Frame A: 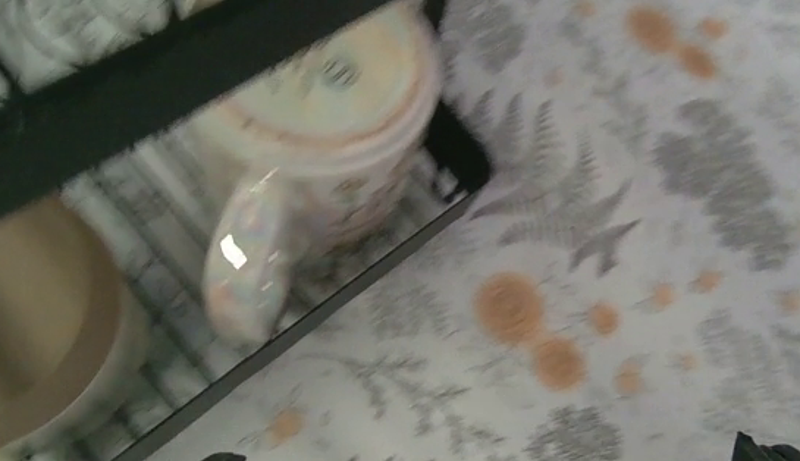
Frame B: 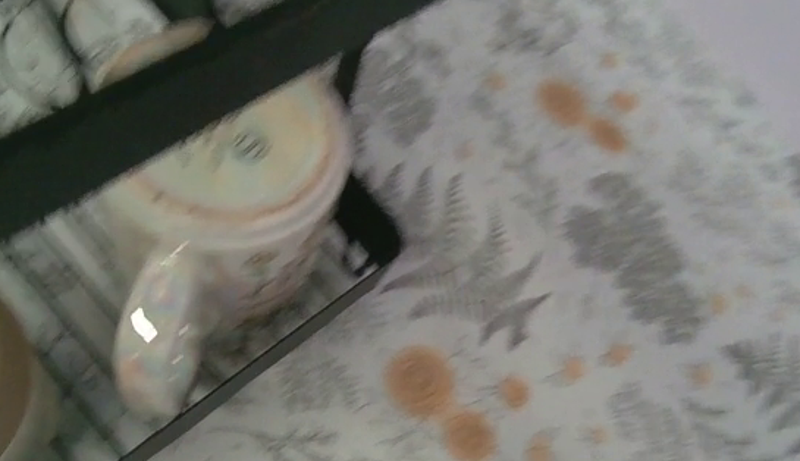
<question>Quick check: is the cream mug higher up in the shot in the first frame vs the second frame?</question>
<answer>Yes</answer>
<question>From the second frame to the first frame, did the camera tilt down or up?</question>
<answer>Down</answer>
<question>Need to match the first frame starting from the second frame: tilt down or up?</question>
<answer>Down</answer>
